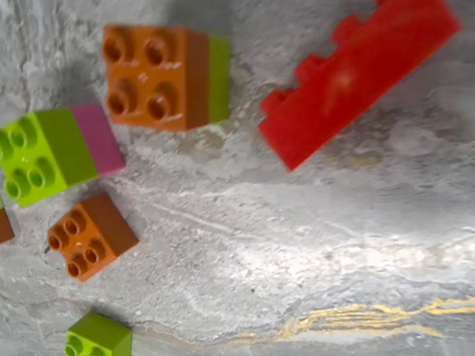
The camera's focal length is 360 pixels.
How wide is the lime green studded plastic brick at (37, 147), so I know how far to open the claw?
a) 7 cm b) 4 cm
b) 4 cm
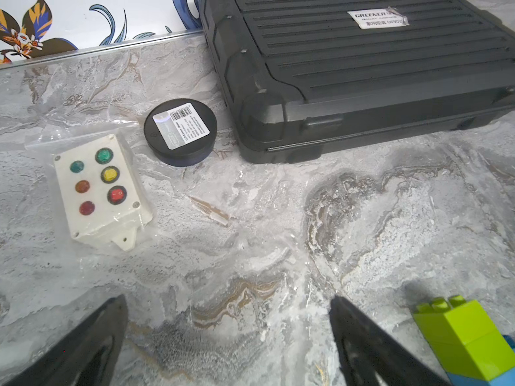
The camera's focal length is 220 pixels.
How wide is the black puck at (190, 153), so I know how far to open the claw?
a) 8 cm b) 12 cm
a) 8 cm
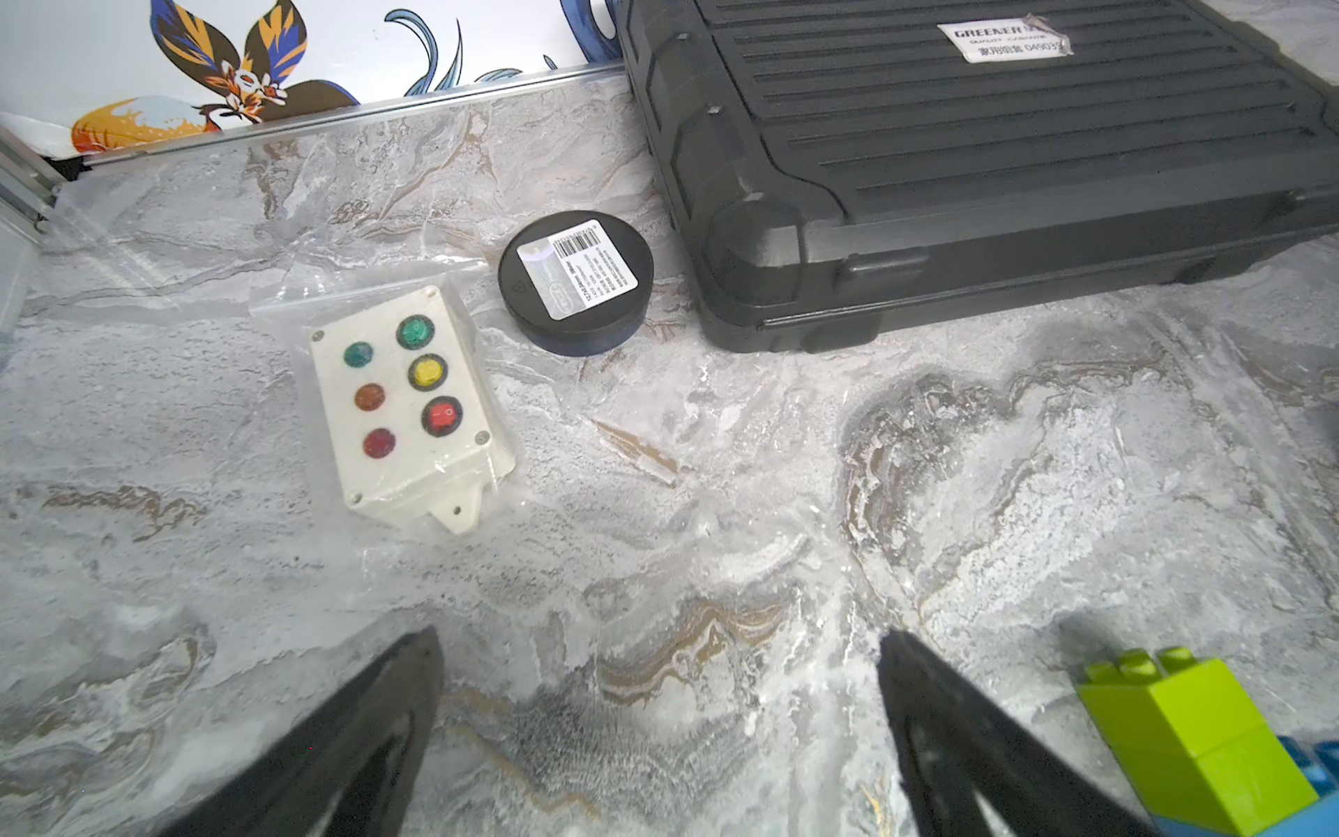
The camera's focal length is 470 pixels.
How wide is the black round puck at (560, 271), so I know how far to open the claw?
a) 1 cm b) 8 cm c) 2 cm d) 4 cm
b) 8 cm
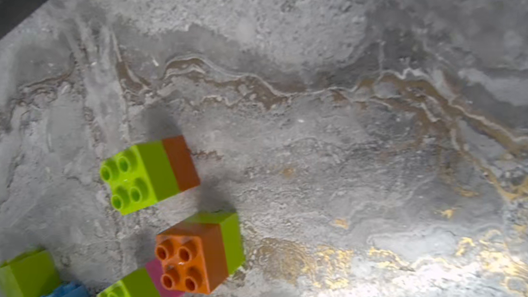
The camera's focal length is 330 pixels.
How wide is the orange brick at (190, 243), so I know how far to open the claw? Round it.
4 cm
